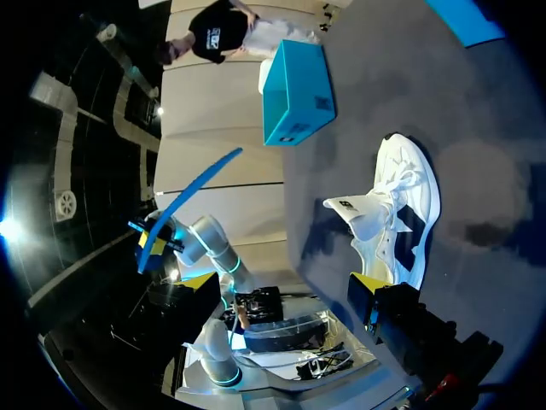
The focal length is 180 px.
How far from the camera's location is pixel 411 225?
207 mm

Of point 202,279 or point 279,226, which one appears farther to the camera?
point 279,226

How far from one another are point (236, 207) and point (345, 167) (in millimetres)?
1479

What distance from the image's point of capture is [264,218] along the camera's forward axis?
6.389 feet

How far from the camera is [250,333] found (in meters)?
1.98

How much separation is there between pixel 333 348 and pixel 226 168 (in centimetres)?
260.5

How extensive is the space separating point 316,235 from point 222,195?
125.1cm

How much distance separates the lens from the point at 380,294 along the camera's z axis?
70 millimetres

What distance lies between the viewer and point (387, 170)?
9.23 inches

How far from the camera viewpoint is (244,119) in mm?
1743

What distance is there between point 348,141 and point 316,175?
8.32 inches

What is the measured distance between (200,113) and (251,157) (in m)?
0.78

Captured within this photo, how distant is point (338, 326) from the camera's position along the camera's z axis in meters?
1.91

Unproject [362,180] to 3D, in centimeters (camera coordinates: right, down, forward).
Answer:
(18.1, -6.9, 38.8)

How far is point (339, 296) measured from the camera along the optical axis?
511 mm

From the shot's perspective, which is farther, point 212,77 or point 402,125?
point 212,77

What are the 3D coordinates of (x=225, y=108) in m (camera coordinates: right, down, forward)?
(-0.630, -1.084, 1.629)

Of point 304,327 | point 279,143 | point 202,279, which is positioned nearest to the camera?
point 202,279

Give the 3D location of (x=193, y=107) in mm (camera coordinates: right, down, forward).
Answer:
(-975, -1101, 1507)

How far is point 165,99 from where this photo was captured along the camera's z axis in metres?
1.35

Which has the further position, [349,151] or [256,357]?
[256,357]

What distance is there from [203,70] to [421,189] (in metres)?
2.15

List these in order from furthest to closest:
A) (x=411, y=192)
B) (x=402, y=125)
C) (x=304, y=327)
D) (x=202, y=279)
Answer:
1. (x=304, y=327)
2. (x=402, y=125)
3. (x=411, y=192)
4. (x=202, y=279)
